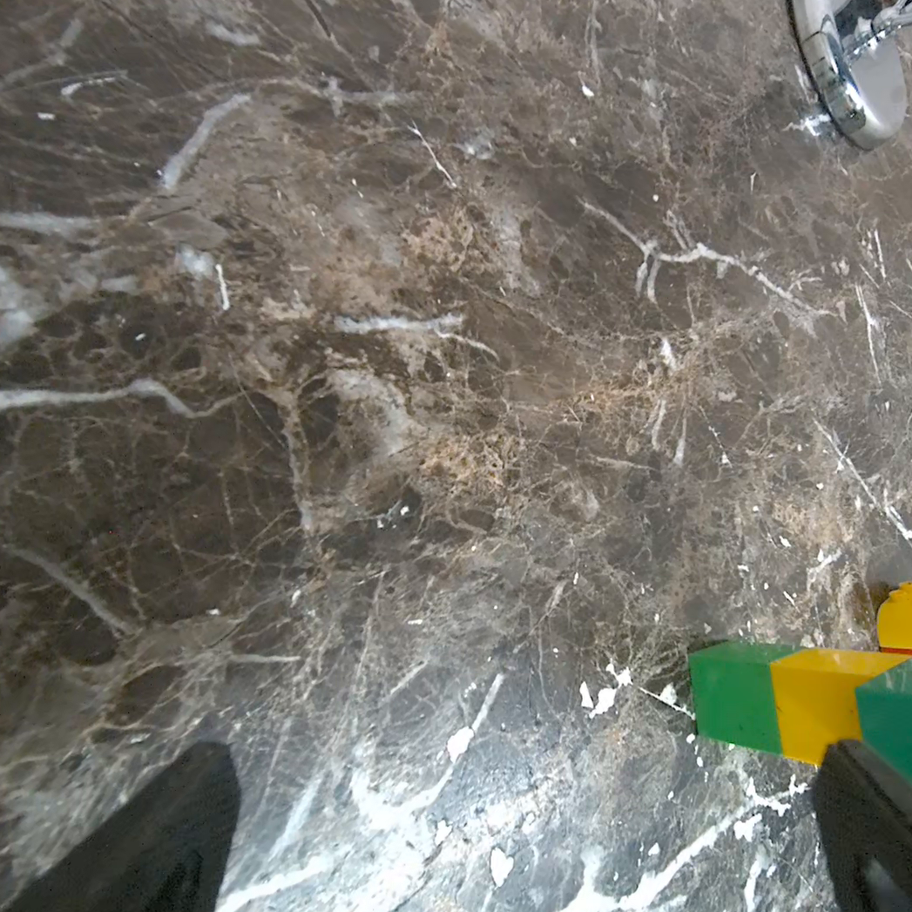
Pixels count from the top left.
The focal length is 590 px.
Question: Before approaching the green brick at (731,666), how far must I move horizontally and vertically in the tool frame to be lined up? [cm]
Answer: It's 8.4 cm right and 9.3 cm down.

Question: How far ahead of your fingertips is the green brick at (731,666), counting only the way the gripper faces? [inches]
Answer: I'd say 4.3 in.

